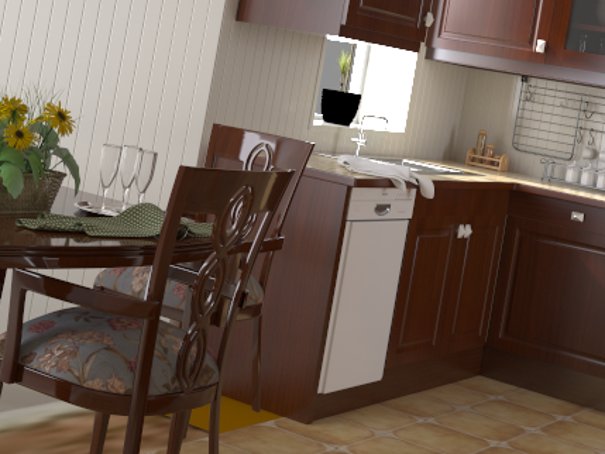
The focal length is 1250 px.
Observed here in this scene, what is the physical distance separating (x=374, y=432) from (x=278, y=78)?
4.34ft

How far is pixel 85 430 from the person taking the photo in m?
3.81

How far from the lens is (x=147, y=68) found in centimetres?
431

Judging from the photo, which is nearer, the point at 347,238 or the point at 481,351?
the point at 347,238

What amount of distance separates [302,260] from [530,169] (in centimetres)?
186

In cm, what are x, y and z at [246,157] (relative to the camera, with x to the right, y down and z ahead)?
(-16, -20, 353)

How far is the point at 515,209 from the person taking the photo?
5.09 m

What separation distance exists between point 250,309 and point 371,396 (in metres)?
1.30

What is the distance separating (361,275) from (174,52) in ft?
3.27

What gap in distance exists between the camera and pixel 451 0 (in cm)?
536

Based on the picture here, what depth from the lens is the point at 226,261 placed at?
7.93 feet

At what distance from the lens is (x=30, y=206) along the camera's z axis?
2.62m

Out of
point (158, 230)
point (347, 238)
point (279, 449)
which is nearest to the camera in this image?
point (158, 230)

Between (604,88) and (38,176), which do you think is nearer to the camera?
(38,176)

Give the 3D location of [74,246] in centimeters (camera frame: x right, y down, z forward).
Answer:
(-41, 3, 234)

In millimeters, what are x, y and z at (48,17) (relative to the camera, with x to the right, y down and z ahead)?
(-869, -718, 4308)

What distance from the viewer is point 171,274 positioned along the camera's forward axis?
271 centimetres

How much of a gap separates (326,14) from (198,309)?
194cm

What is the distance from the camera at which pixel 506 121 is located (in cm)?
573

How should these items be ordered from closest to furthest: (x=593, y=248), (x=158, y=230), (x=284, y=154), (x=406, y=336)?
(x=158, y=230)
(x=284, y=154)
(x=406, y=336)
(x=593, y=248)

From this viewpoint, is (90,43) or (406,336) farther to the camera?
(406,336)

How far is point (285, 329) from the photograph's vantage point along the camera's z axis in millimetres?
4210

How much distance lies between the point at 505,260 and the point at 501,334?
302 millimetres
